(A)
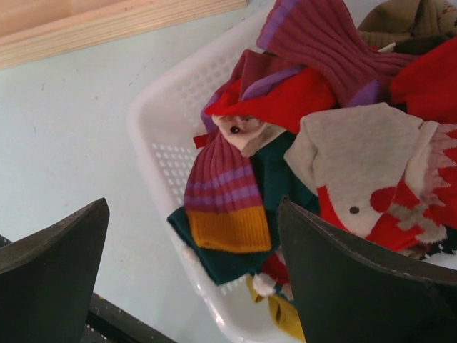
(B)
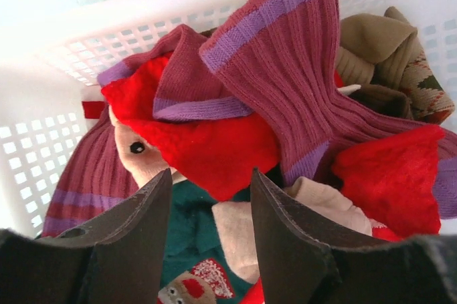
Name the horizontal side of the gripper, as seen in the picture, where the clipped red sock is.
right
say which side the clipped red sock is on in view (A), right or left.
right
